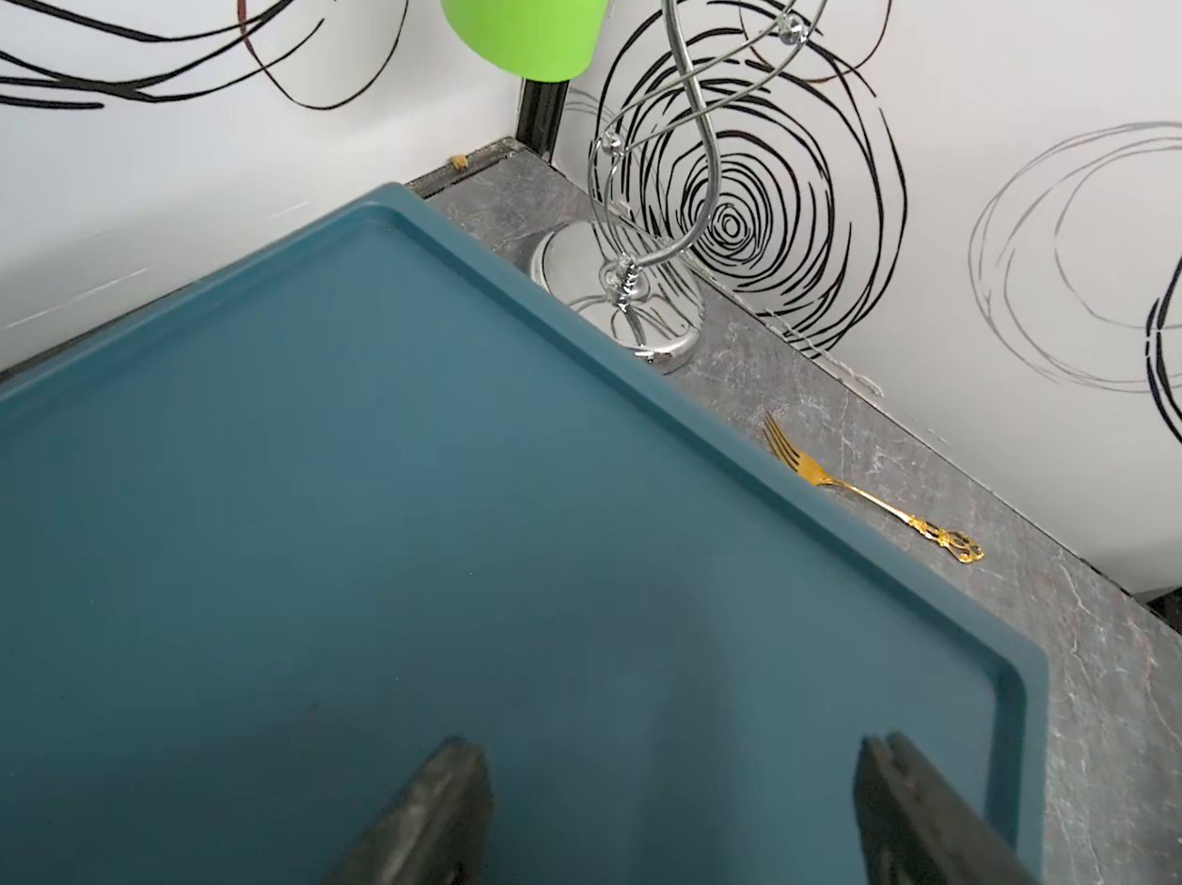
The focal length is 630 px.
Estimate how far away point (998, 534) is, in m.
0.52
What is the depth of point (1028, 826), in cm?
12.6
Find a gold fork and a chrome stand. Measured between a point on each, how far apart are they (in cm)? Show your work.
Gold fork: pixel (955, 541), depth ≈ 49.0 cm
Chrome stand: pixel (630, 290), depth ≈ 49.1 cm
Offset in the image plane ≈ 31.2 cm
Depth offset = 49.1 − 49.0 = 0.1 cm
Straight-line distance = √(offset in the image plane² + depth offset²) = √(31.2² + 0.1²) = 31.2 cm
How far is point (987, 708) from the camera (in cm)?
14.2
